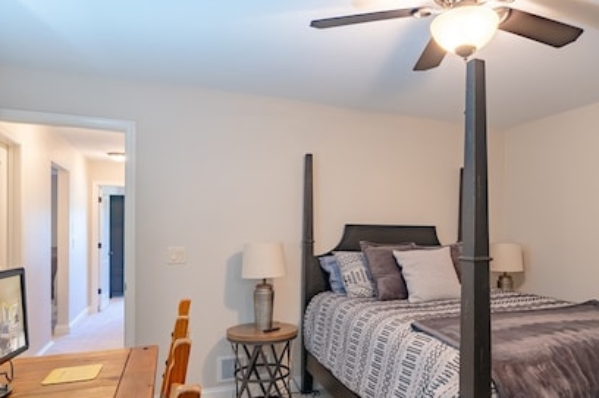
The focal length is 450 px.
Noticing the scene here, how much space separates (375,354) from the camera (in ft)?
7.23

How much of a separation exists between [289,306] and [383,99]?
175 cm

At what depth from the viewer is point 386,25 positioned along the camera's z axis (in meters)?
2.18

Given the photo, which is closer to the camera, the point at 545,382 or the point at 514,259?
the point at 545,382

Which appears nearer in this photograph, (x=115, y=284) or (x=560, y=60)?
(x=560, y=60)

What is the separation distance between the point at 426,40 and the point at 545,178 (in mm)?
2126

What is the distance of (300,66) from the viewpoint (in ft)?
9.25

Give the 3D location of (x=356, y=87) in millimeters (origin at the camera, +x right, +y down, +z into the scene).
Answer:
(409, -777, 3137)

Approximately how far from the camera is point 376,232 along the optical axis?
3686 millimetres

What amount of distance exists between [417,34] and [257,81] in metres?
1.27

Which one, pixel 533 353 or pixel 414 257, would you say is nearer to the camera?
pixel 533 353

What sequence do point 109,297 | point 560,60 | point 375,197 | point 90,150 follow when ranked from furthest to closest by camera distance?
point 109,297, point 90,150, point 375,197, point 560,60

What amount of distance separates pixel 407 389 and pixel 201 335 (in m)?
1.92

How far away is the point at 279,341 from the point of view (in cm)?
295

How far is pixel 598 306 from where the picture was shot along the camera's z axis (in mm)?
2408

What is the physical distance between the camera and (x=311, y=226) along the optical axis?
3.51 m

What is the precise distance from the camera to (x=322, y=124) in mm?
3664

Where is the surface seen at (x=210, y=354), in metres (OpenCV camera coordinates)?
(-0.63, 1.14, 3.36)

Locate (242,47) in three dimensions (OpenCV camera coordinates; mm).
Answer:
(-295, -834, 2586)

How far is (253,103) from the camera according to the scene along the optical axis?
11.5 feet

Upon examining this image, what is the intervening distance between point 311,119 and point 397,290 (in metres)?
1.51

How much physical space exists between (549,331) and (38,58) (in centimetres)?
318

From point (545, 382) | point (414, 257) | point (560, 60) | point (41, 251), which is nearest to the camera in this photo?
point (545, 382)
